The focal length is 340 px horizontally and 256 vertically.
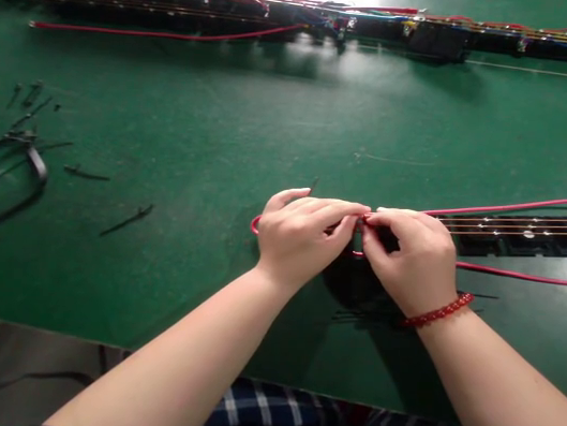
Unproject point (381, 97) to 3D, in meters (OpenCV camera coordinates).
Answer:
(0.145, -0.228, 0.471)

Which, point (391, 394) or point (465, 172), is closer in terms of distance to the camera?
point (391, 394)

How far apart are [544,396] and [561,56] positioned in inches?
24.28

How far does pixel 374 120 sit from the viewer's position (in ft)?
1.50

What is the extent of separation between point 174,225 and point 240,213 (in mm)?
77

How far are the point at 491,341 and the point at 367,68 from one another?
0.51 metres

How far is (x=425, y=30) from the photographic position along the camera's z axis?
460 mm

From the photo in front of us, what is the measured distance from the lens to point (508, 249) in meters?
0.34

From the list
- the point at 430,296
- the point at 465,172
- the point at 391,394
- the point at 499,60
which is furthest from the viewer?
the point at 499,60

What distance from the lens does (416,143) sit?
16.77 inches

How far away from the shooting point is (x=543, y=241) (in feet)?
1.08

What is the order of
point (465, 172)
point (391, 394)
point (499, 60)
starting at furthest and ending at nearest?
point (499, 60) → point (465, 172) → point (391, 394)

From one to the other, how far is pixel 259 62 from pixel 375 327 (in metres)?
0.53

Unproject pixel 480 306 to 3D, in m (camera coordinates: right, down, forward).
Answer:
(0.199, 0.125, 0.337)

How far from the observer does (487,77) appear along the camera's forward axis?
46.2 cm

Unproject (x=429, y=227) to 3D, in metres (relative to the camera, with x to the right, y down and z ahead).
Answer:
(0.136, 0.019, 0.306)

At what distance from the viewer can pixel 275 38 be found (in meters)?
0.56

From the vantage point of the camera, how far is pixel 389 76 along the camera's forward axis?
1.602 feet

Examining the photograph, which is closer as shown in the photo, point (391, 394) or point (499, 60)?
point (391, 394)

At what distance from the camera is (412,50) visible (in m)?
0.50

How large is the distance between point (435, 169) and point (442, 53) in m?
0.28

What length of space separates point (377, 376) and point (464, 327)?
110 mm

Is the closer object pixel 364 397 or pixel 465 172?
pixel 364 397
